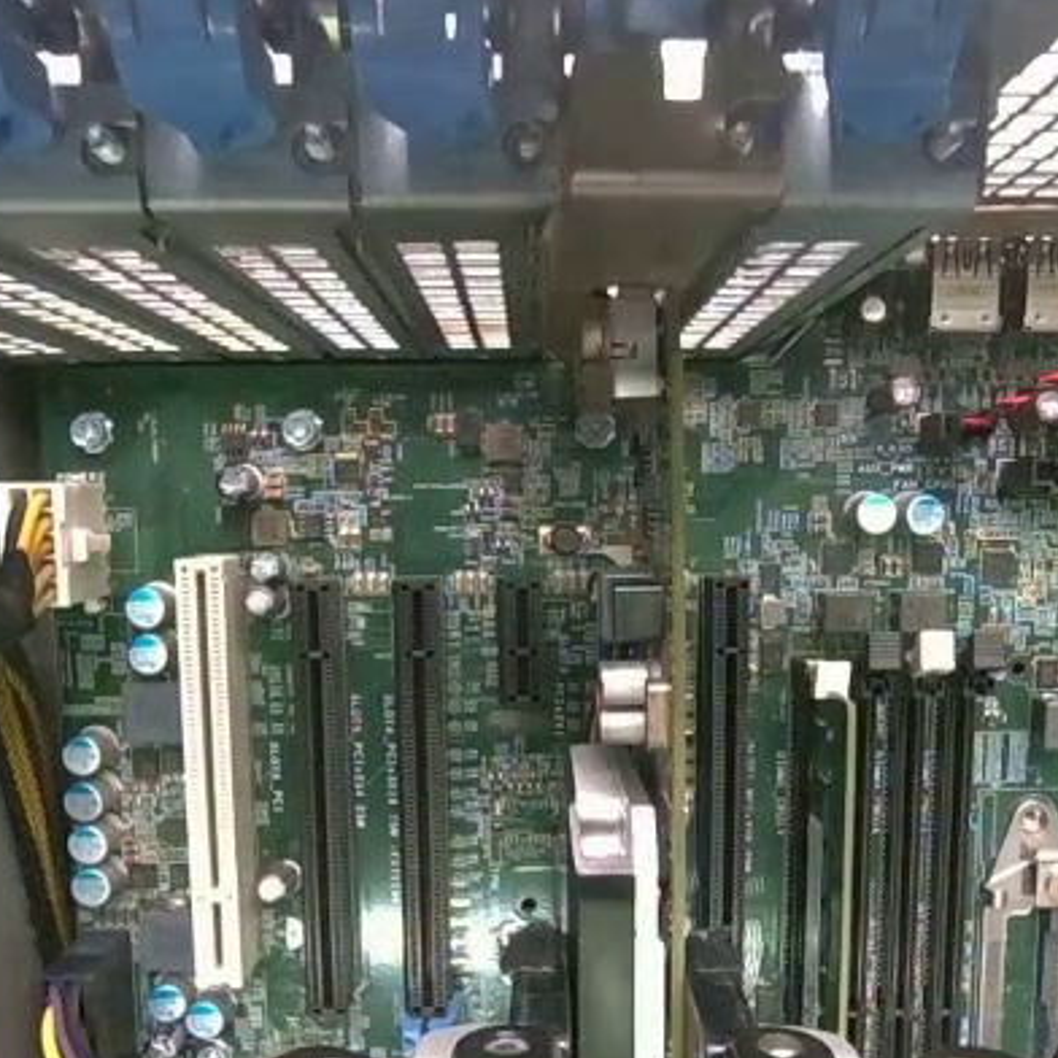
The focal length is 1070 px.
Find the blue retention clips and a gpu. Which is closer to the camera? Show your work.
Blue retention clips: pixel (406, 36), depth ≈ 8.9 cm
Gpu: pixel (619, 997), depth ≈ 13.1 cm
Compare the depths: 8.9 < 13.1
Answer: blue retention clips
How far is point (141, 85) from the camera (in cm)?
9.1
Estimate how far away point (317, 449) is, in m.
0.212
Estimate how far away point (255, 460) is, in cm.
21.2
